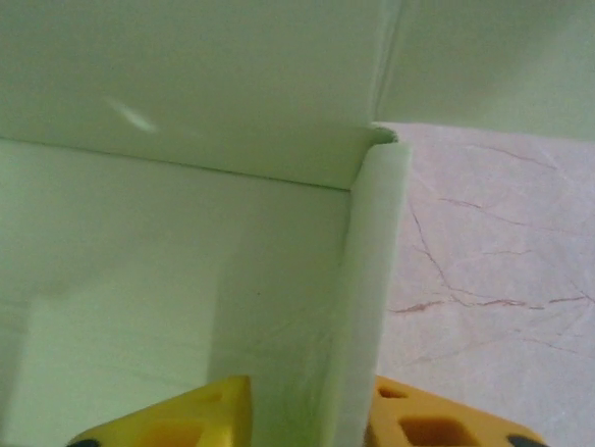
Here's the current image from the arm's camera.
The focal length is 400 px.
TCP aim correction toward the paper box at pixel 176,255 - left by 34 millimeters, up by 21 millimeters
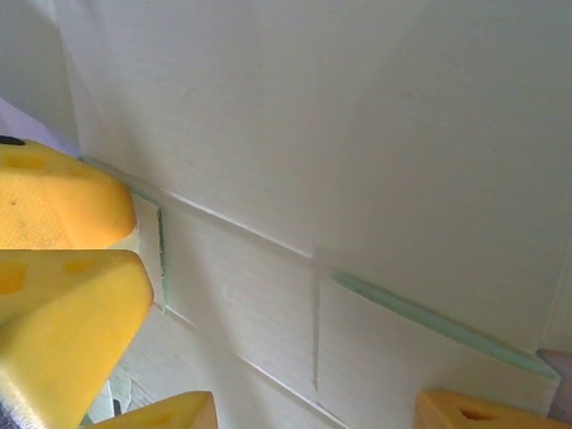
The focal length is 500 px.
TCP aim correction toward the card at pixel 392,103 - right by 11 millimeters, up by 56 millimeters
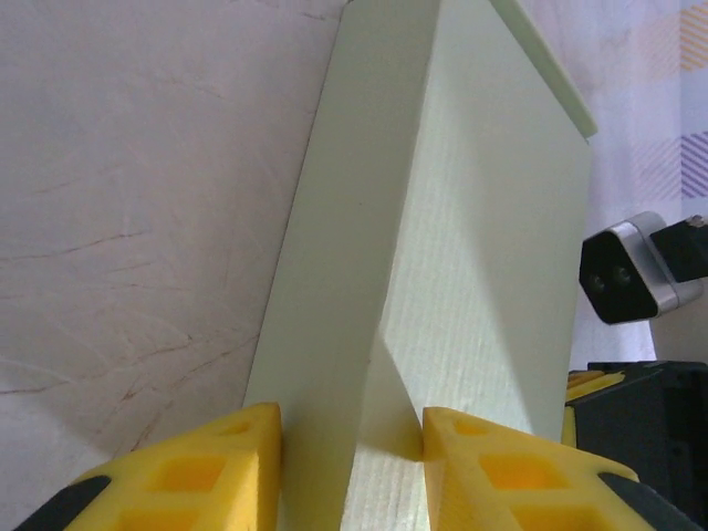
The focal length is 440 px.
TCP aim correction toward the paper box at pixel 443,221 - right by 21 millimeters, up by 38 millimeters
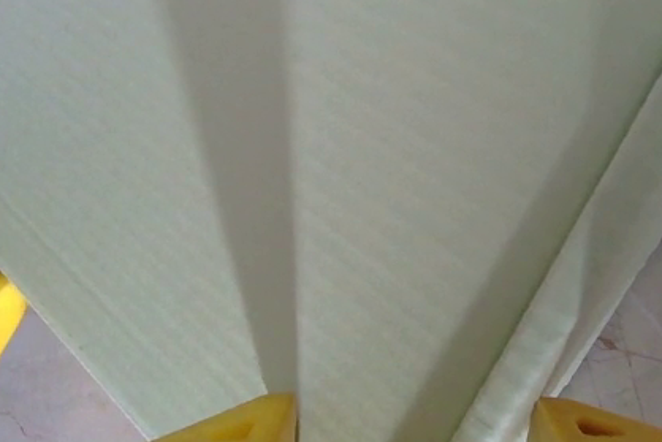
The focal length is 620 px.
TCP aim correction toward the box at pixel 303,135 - left by 15 millimeters, up by 43 millimeters
